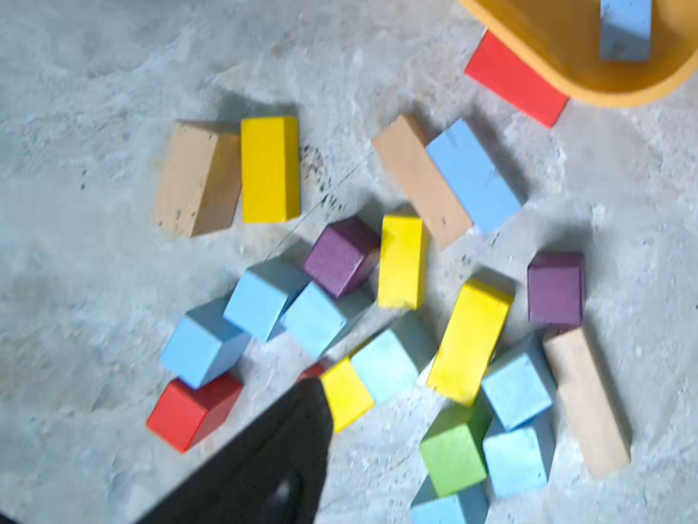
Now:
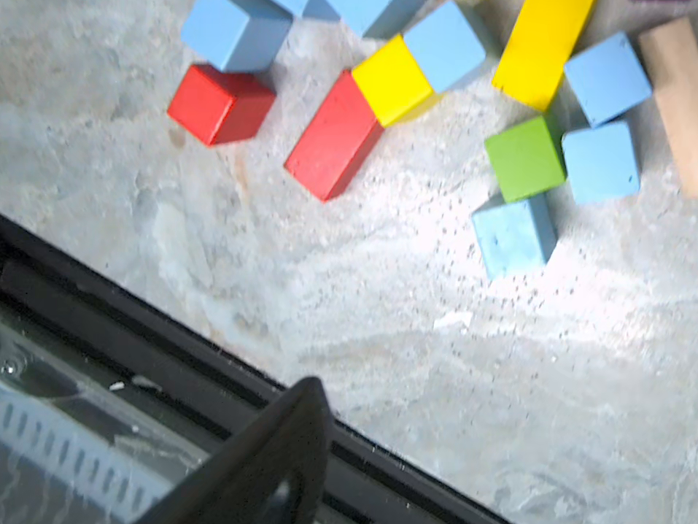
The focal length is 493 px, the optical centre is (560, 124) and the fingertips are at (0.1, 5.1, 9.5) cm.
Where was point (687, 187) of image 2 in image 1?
[590, 464]
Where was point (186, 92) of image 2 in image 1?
[164, 406]
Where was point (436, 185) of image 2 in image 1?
[383, 461]
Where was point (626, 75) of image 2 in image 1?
[531, 390]
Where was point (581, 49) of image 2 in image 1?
[497, 359]
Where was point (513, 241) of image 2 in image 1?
out of view
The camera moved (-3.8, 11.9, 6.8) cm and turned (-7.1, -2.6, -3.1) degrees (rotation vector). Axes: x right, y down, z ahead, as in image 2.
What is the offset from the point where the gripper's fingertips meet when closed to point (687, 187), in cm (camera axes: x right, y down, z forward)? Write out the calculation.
Match in image 1: (590, 464)
Lens distortion: small, but non-square pixels can throw off triangulation
Depth by eye ≈ 22.9 cm
Right of the camera ≈ 5.9 cm
Down from the camera ≈ 2.7 cm
Offset = (right, down, depth) − fingertips = (5.9, 2.7, 22.9) − (0.1, 5.1, 9.5) = (5.8, -2.4, 13.4) cm
If I closed now, would that point be between the fingertips? no
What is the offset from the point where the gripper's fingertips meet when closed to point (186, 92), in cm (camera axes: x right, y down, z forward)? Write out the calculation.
Match in image 1: (164, 406)
Lens distortion: small, but non-square pixels can throw off triangulation
Depth by eye ≈ 24.3 cm
Right of the camera = (x − centre x) × depth ÷ focal length = (186 − 560) × 24.3 ÷ 493 = -18.4 cm
Down from the camera = (y − centre y) × depth ÷ focal length = (92 − 124) × 24.3 ÷ 493 = -1.6 cm
Offset = (right, down, depth) − fingertips = (-18.4, -1.6, 24.3) − (0.1, 5.1, 9.5) = (-18.5, -6.7, 14.8) cm
If I closed now, would that point be between the fingertips? no
